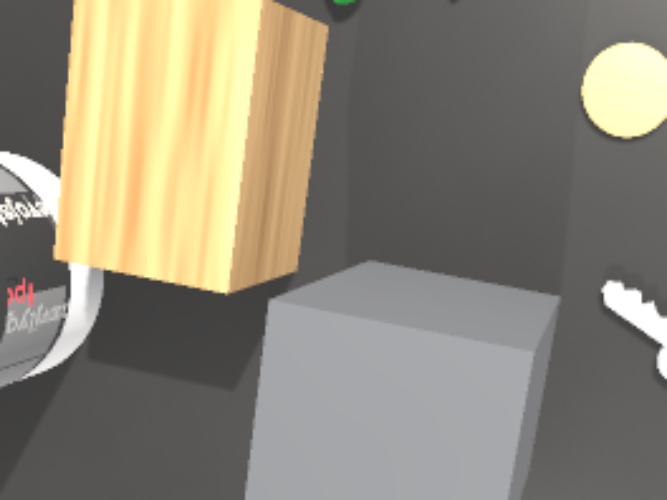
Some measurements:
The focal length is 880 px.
The camera sees the block at (x=395, y=405) at a depth of 17 cm.
The estimated depth of the coin at (x=627, y=89) from the camera is 21 cm.
Of pixel (x=160, y=140) and pixel (x=306, y=233), the one with the larger depth is pixel (x=306, y=233).
Between pixel (x=26, y=130) and pixel (x=627, y=132), the nearer to the camera turns out to be pixel (x=627, y=132).
Going straight from the coin at (x=627, y=89) to pixel (x=306, y=233) covers 9 cm.
From where the picture was taken, pixel (x=504, y=438) is about 16 cm away.
The depth of pixel (x=478, y=481) is 16 cm.
